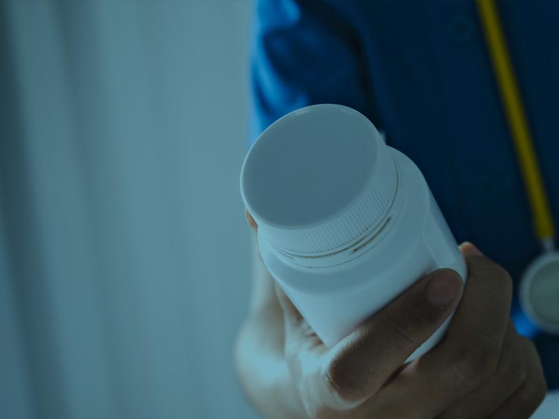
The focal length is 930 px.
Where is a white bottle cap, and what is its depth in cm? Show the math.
Location: (318, 180)
Edges: (255, 221), (379, 140)
Apparent size = √((379 - 255)² + (221 - 140)²) = 148 px
True size ≈ 4.2 cm
Depth = focal length · true size / apparent size = 930 · 4.2 / 148 = 26.4 cm
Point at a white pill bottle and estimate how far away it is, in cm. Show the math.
Location: (342, 218)
Edges: (281, 117), (425, 351)
Apparent size = √((425 - 281)² + (351 - 117)²) = 275 px
True size ≈ 7.8 cm
Depth = focal length · true size / apparent size = 930 · 7.8 / 275 = 26.4 cm
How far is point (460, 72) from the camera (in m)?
0.593
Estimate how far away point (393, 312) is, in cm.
28.2
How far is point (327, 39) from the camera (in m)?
0.592
